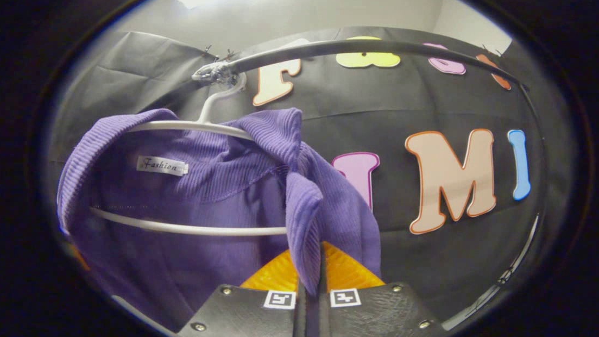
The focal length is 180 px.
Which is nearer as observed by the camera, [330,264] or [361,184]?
[330,264]

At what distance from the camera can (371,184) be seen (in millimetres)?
420

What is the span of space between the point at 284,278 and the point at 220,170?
11.6 centimetres

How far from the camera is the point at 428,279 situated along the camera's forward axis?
1.015 ft

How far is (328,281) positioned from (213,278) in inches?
4.57

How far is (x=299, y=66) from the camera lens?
1.826ft

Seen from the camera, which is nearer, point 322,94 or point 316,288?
point 316,288

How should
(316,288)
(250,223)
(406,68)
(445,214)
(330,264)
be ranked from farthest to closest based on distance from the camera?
(406,68), (445,214), (250,223), (330,264), (316,288)

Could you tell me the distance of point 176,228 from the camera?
107 mm

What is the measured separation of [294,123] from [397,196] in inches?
15.29

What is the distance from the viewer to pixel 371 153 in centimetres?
42.4

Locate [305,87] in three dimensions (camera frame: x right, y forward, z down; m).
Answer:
(0.017, 0.533, -0.312)

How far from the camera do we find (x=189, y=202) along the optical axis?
0.428 ft

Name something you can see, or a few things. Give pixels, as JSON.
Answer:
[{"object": "white hanger", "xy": [192, 125]}]

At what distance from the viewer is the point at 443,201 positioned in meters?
0.338

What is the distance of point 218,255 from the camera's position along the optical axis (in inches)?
4.98

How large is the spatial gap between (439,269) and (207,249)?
598mm

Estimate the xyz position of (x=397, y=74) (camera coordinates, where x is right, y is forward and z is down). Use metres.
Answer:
(0.320, 0.432, -0.362)
